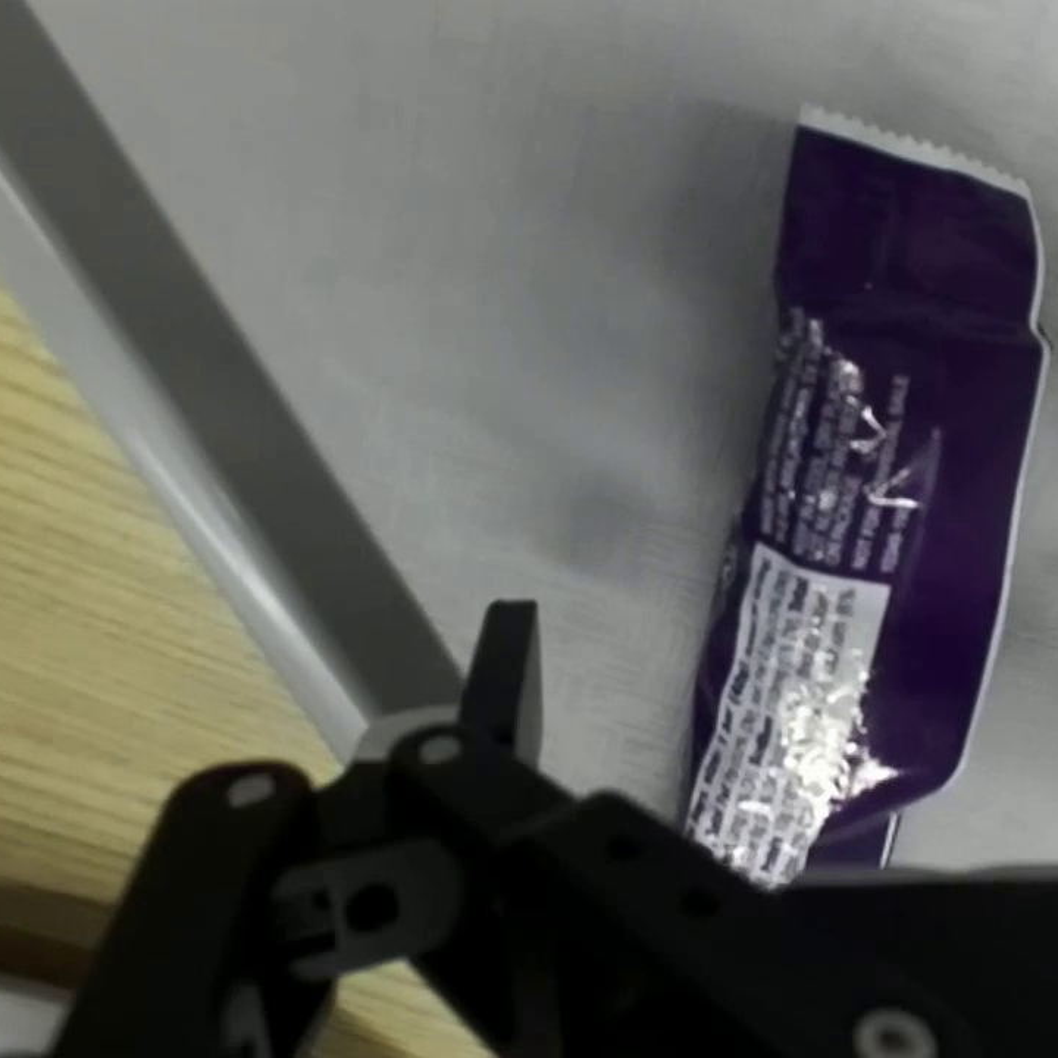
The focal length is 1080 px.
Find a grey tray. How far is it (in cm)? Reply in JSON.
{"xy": [500, 294], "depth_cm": 16.8}
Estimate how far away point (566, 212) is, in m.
0.163
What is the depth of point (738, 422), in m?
0.172
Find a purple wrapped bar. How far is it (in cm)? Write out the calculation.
Location: (911, 443)
Edges: (748, 488), (1013, 536)
Apparent span = sqrt((1013 - 748)^2 + (536 - 488)^2) = 269 px
Physical span ≈ 3.8 cm
Depth = focal length * physical span / apparent span = 1080 * 3.8 / 269 = 15.3 cm
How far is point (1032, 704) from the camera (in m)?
0.185
